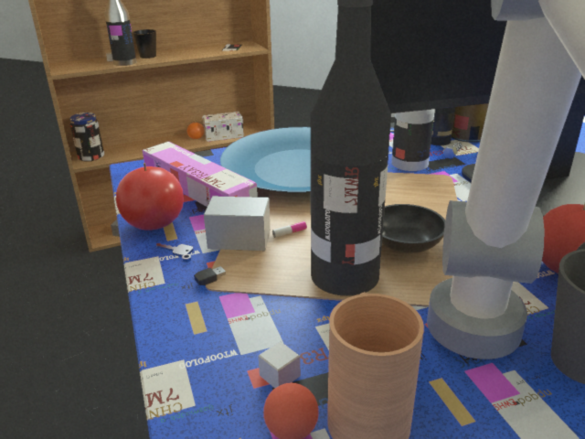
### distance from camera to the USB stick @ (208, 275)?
604 mm

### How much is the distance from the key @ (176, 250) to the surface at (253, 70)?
1443 mm

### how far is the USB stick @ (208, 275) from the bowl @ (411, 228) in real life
259 mm

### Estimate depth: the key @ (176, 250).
663 mm

